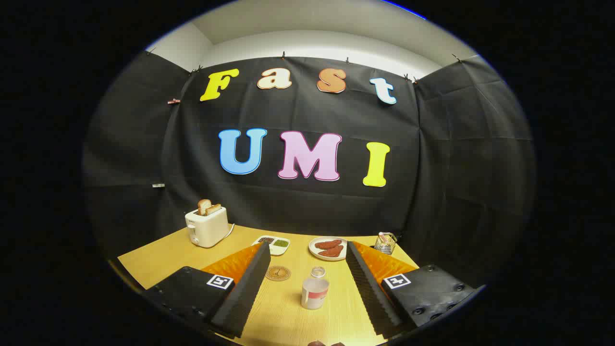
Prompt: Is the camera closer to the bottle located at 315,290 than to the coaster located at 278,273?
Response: Yep

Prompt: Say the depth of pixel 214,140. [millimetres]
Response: 848 mm

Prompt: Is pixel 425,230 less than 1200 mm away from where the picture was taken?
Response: Yep

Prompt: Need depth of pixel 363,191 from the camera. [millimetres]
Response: 888 mm

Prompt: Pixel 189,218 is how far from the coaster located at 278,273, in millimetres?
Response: 431 mm

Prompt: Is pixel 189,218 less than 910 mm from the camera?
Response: Yep

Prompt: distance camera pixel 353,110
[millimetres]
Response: 864 mm

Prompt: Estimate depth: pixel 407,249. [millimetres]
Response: 876 mm

